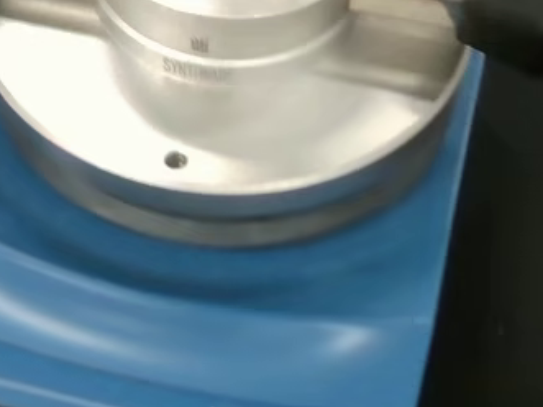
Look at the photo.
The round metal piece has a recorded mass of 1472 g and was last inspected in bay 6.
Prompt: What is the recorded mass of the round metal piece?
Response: 1472 g

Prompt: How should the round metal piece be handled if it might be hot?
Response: Let it cool before touching it.

Prompt: Could you check if the spot at x=274, y=148 is closer to the camera than 10 centimetres? (Y/N)
Response: N

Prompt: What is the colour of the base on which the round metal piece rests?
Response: Blue

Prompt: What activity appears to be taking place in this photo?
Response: The camera appears to be viewing a piece of equipment at close range.

